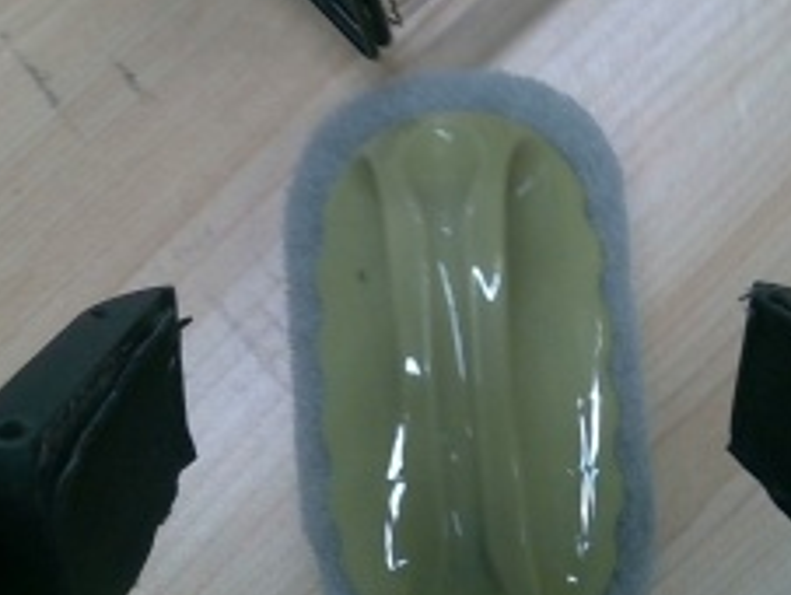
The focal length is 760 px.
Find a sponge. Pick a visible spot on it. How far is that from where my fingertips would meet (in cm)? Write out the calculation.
Where the fingertips would meet: pixel (443, 337), depth ≈ 11.4 cm
Sponge: pixel (474, 460), depth ≈ 15.2 cm
Forward = object depth - fingertip depth = 15.2 - 11.4 = 3.8 cm
Right of the fingertips ≈ 0.9 cm
Down from the fingertips ≈ 2.7 cm
Distance = √(forward² + right² + down²) = √(3.8² + 0.9² + 2.7²) = 4.7 cm
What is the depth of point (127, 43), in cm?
21.6
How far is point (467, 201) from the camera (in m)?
0.155
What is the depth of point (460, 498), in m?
0.152
